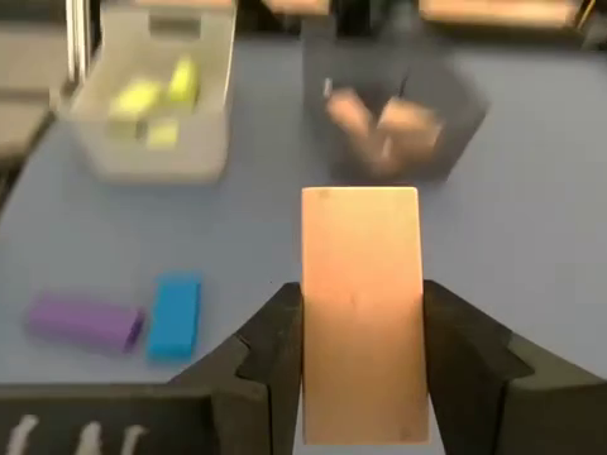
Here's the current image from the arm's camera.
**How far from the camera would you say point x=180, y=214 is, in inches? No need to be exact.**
14 in

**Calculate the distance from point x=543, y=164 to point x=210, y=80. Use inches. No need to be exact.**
15 in

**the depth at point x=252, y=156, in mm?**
413 mm

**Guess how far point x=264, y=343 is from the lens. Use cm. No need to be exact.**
7 cm

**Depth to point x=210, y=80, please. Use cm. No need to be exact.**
48 cm

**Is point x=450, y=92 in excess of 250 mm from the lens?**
Yes

